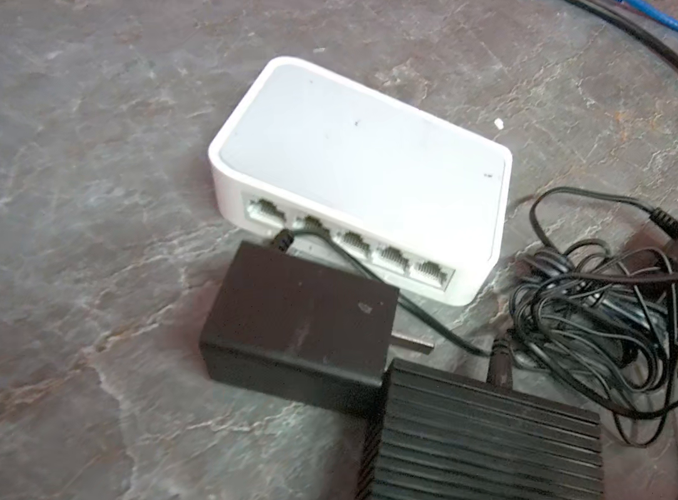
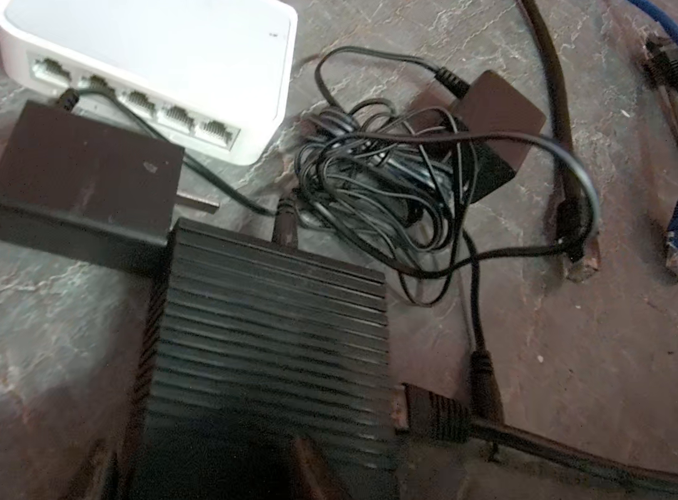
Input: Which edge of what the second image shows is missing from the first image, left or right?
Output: Right.
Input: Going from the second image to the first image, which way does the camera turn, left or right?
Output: Left.
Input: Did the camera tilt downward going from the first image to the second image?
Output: Yes.
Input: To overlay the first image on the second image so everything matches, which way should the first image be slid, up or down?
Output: Up.
